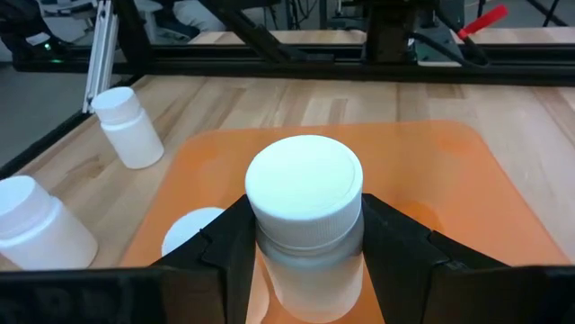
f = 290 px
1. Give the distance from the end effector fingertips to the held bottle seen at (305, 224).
I estimate 1.7 cm.
